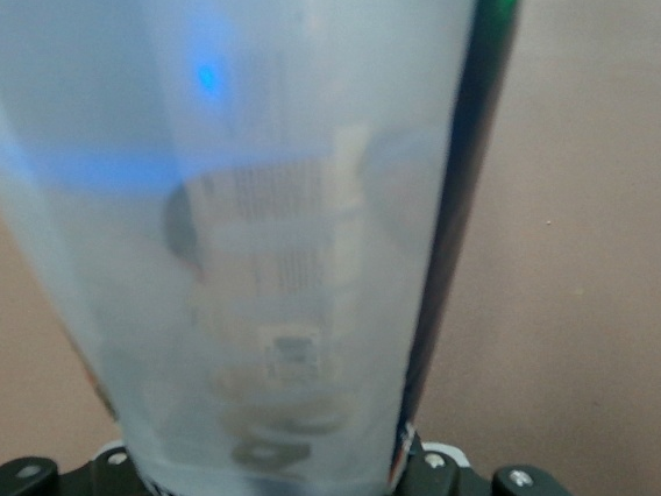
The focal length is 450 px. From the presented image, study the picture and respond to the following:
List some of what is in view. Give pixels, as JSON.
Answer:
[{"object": "clear plastic ball can", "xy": [283, 330]}]

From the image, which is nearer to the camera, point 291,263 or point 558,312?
point 291,263

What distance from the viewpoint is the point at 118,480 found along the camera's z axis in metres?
0.09

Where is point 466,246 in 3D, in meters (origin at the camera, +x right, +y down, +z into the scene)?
(0.076, -0.001, 0.255)

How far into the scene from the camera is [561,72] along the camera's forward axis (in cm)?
40.6

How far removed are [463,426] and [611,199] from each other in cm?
18.6

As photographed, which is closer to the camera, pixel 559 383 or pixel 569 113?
pixel 559 383

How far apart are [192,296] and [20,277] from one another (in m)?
0.25

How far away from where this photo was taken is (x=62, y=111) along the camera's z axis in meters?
0.05

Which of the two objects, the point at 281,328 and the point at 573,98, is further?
the point at 573,98

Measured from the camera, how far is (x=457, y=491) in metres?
0.09

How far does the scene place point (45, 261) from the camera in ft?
0.21

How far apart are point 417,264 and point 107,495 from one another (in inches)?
5.30

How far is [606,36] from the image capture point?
45.9 cm

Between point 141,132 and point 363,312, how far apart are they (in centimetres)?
4.0

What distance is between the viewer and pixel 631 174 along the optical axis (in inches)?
11.76

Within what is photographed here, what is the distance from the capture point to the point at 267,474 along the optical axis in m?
0.07

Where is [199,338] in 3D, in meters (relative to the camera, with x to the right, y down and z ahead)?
(-0.019, 0.013, 0.063)
